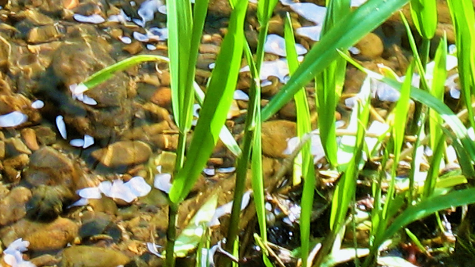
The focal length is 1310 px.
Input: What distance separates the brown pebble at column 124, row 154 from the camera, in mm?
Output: approximately 981mm
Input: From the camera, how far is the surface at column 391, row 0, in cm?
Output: approximately 71.0cm
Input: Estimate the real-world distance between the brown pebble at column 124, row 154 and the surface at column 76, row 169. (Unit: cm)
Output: approximately 3.7cm
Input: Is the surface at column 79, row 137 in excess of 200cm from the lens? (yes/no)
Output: no
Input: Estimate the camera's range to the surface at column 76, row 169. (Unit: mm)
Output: approximately 964mm
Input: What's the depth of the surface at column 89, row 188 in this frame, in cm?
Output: approximately 95.1cm
